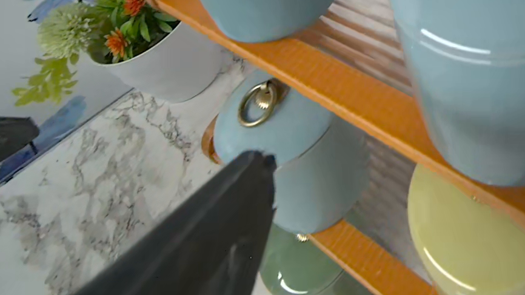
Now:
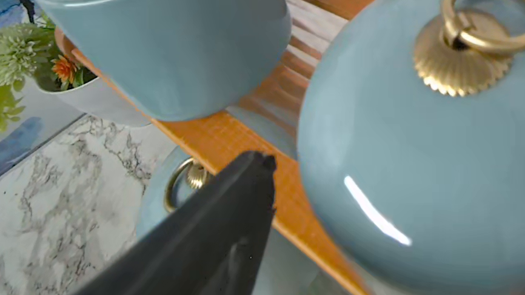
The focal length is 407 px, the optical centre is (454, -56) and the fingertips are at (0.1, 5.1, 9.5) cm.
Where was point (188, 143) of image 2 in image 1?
[265, 60]
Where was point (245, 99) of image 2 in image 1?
[306, 31]
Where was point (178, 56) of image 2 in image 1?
out of view
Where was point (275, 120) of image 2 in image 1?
[330, 49]
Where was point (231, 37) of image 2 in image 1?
out of view
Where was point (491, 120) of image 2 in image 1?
out of view
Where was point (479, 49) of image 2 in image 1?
out of view
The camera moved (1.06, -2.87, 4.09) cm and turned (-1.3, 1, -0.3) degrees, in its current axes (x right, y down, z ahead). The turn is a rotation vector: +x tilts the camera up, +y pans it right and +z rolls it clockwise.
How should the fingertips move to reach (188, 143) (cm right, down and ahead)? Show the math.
In image 1: (265, 60)
Lens distortion: small
Without the rotation = (265, 60) rotated by (1.3, -1, 0.3) degrees = (257, 50)
Disparity in y = 50 - 143 = -93 px
Pixels from centre = 50 - (-56) = 106 px
Depth = (focal length * move down - pixels from centre * move ahead) / disparity = (407 * (-2.87) - 106 * 4.09) / (-93) = (-1168.09 - 433.54) / (-93) = -1601.63 / (-93) = 17.2 cm
Right of the camera ~ -11.3 cm
Down from the camera ~ 7.9 cm
From the fingertips = (right, down, depth) - fingertips = (-11.3, 7.9, 17.2) - (0.1, 5.1, 9.5) = (-11.4, 2.8, 7.7) cm
If I closed now, would that point be between the fingertips? no
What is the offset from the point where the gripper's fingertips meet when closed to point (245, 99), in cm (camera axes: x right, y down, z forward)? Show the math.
In image 1: (306, 31)
Lens distortion: small
Without the rotation = (306, 31) rotated by (1.3, -1, 0.3) degrees = (298, 21)
Disparity in y = 21 - 99 = -78 px
Pixels from centre = 21 - (-56) = 77 px
Depth = (focal length * move down - pixels from centre * move ahead) / disparity = (407 * (-2.87) - 77 * 4.09) / (-78) = (-1168.09 - 314.93) / (-78) = -1483.02 / (-78) = 19.0 cm
Right of the camera ~ -9.8 cm
Down from the camera ~ 6.8 cm
From the fingertips = (right, down, depth) - fingertips = (-9.8, 6.8, 19.0) - (0.1, 5.1, 9.5) = (-9.9, 1.7, 9.5) cm
If I closed now, would that point be between the fingertips? no
